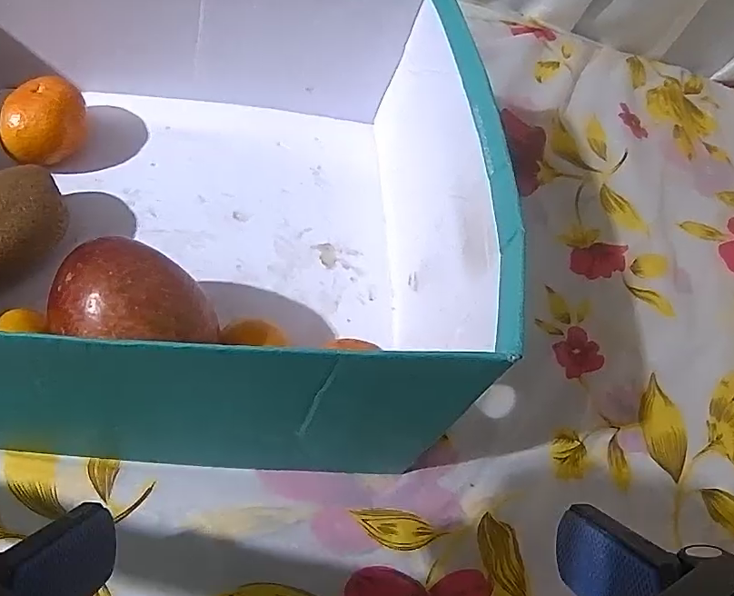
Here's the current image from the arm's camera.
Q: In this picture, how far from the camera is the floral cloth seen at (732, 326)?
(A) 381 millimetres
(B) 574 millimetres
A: A
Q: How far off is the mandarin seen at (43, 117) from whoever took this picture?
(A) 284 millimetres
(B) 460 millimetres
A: A
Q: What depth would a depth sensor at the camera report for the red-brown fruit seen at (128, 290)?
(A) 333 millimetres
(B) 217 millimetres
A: B
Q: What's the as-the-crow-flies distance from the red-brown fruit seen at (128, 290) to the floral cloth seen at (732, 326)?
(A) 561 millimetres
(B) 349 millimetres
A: B
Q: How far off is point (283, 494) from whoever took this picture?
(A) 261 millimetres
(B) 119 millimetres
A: A
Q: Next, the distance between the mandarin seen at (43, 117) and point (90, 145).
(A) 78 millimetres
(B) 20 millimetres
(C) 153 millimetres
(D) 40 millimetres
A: D
